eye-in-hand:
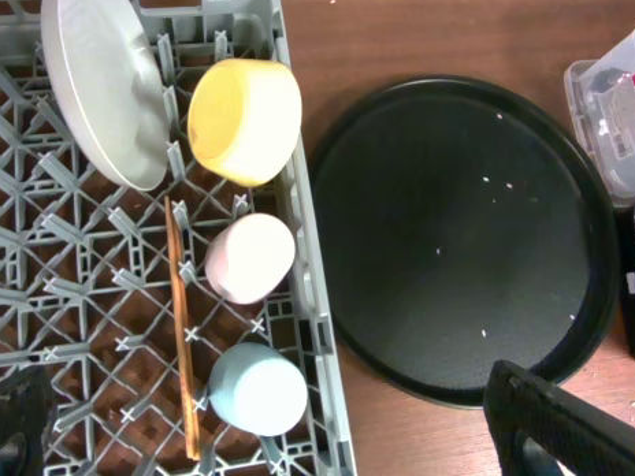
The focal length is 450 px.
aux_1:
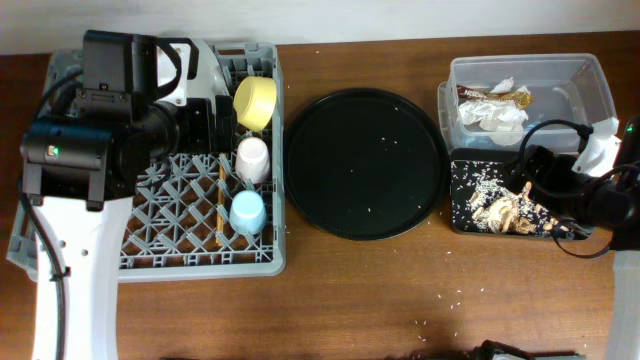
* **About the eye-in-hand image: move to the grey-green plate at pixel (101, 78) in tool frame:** 15 centimetres left; 2 centimetres up; 32 centimetres forward.
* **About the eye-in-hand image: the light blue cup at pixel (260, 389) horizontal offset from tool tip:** 1 centimetre left.
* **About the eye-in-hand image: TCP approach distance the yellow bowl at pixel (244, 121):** 29 centimetres.
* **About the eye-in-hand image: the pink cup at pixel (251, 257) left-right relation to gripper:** Left.
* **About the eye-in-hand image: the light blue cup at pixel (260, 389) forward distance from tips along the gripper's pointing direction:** 18 centimetres.
